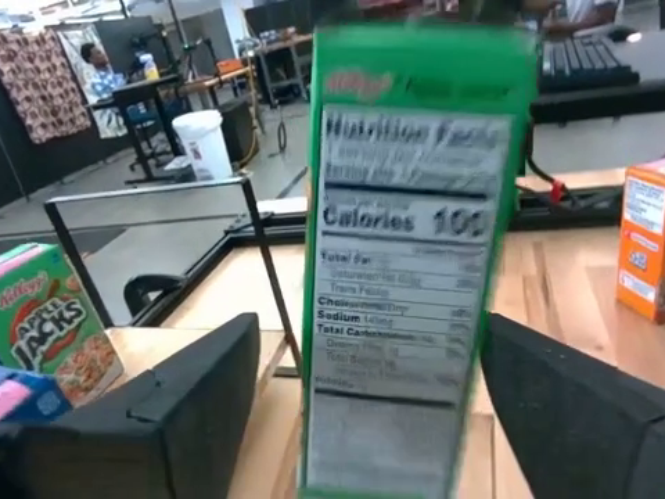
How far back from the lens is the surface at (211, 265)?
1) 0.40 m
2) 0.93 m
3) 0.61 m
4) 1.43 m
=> 3)
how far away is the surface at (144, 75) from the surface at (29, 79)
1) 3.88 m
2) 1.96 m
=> 2)
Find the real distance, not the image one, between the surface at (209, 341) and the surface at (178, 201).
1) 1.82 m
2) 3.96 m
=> 2)
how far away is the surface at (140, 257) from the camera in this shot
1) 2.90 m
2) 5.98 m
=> 1)
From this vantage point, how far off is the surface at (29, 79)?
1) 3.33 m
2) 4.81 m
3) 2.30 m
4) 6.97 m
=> 2)
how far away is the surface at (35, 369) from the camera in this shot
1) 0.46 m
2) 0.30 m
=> 2)
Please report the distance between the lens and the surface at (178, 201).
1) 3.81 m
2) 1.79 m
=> 1)
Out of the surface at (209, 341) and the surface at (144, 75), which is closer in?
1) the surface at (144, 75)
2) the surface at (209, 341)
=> 2)
